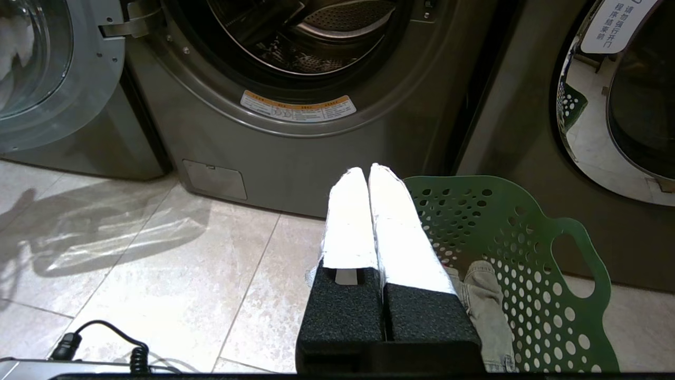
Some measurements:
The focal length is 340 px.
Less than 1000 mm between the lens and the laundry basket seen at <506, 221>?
yes
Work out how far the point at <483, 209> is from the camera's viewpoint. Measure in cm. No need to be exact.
70 cm
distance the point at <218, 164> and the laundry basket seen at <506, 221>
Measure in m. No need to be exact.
0.67 m
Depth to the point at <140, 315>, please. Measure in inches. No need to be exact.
30 in
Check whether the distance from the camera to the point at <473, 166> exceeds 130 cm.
no
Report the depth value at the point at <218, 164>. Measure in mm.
858 mm
